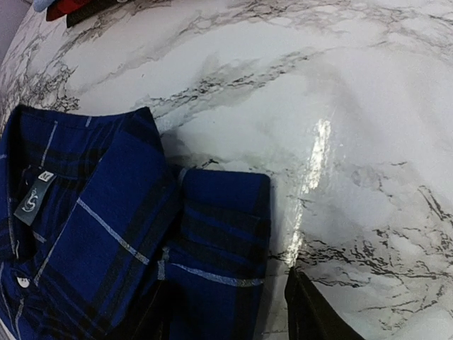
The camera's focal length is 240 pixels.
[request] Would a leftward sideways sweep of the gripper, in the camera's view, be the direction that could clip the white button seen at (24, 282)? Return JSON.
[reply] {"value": "yes"}
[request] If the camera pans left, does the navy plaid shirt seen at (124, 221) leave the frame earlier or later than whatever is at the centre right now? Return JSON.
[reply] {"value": "later"}
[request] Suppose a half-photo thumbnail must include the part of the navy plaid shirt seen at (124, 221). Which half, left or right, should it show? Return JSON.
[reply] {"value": "left"}
